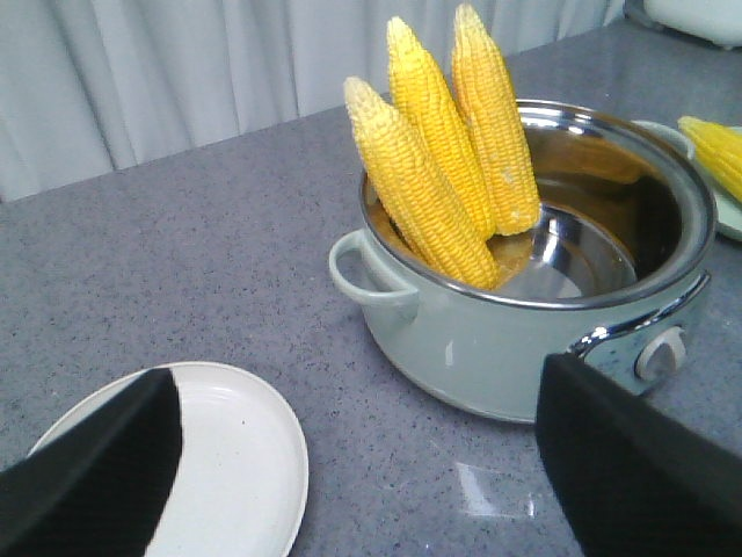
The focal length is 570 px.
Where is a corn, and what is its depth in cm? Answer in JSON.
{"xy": [485, 95], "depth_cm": 44.0}
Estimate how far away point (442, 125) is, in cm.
42.7
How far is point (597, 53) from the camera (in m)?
0.870
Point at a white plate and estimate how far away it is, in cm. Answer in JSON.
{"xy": [238, 498], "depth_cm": 38.1}
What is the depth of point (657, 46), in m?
0.872
